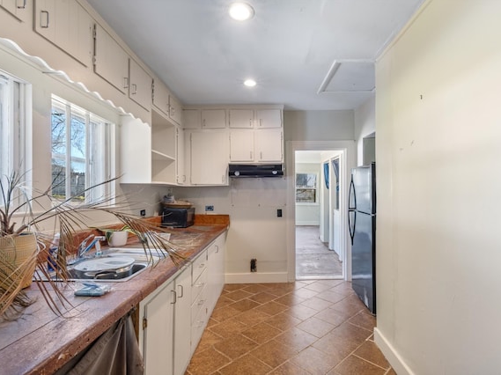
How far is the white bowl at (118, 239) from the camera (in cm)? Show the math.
Endpoints: (106, 238), (128, 238)
Actual size ≈ 17.5 cm
Size in pixels = 128 - 106 = 22 px
Focal length ≈ 270 px
Depth = focal length * actual size / size in pixels = 270 * 17.5 / 22 = 214.8 cm
